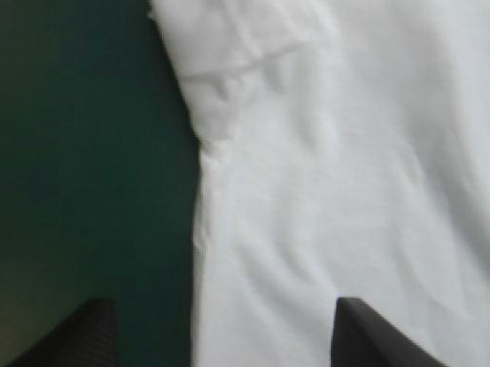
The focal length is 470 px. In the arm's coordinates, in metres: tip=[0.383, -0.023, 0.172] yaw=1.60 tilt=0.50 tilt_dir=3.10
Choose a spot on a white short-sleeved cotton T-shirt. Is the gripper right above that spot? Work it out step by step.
White short-sleeved cotton T-shirt: pixel (364, 126)
Spot straight below the gripper: (219, 304)
Error right in the picture ≈ 0.071 m
Error up in the picture ≈ 0.082 m
Picture right, in the arm's axes = (cos(yaw), sin(yaw)) = (cos(1.60), sin(1.60)) = (-0.029, 1.000)
Picture up, in the arm's axes = (-sin(yaw), cos(yaw)) = (-1.000, -0.029)
Move = error right * picture right + error up * picture up = 0.071 * (-0.029, 1.000) + 0.082 * (-1.000, -0.029) = (-0.084, 0.069) m
Goal = tip + move = (0.383, -0.023) + (-0.084, 0.069) = (0.299, 0.046) m
Length of the move = sqrt((-0.084)^2 + 0.069^2) = 0.109 m
Lined up (within 0.02 m)? 0.109 >= 0.02, so no
